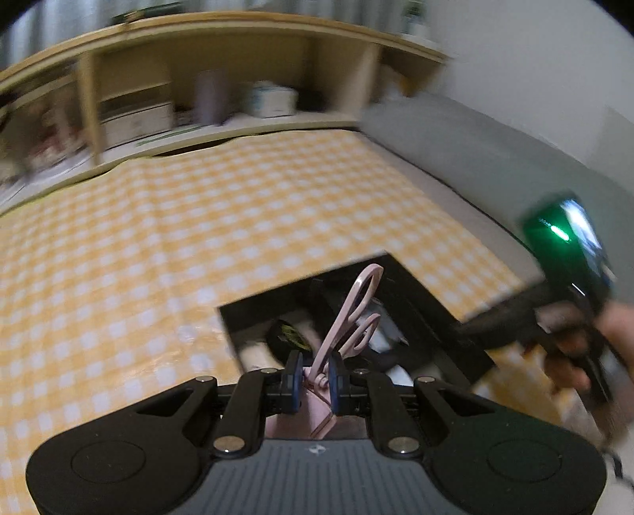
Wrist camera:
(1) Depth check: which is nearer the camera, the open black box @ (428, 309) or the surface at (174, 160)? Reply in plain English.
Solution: Checking the open black box @ (428, 309) against the surface at (174, 160), the one with less depth is the open black box @ (428, 309).
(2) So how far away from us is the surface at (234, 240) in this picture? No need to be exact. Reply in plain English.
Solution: The distance between the lens and the surface at (234, 240) is 40 cm.
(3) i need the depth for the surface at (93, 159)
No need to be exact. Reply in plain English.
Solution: In camera coordinates, the surface at (93, 159) has a depth of 42 cm.
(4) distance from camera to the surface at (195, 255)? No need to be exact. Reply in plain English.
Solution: In this image, the depth of the surface at (195, 255) is roughly 37 cm.
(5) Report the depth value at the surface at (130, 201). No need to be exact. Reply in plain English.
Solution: The distance between the lens and the surface at (130, 201) is 40 cm.
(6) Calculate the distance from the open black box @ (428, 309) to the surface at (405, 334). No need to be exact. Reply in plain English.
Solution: A string stretched from the open black box @ (428, 309) to the surface at (405, 334) would measure 4 cm.
